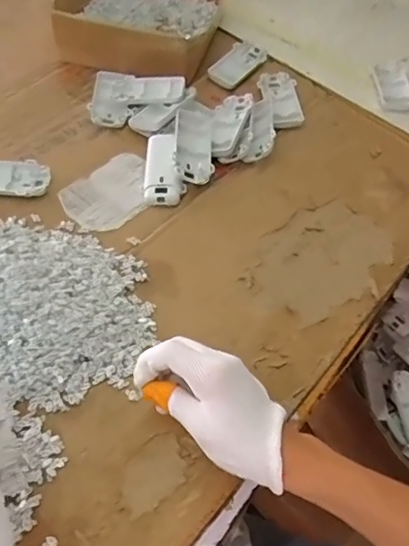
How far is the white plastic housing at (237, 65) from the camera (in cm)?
72.1
